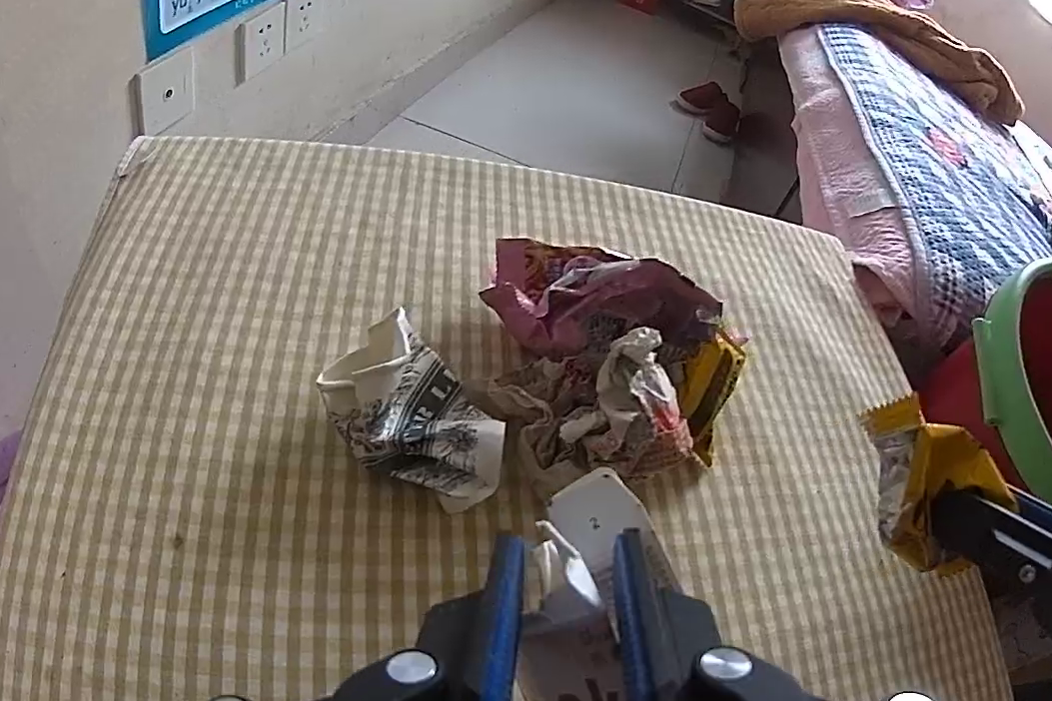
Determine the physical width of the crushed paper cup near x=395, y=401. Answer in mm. About 54 millimetres.
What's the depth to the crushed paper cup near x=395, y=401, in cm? About 24.6 centimetres.
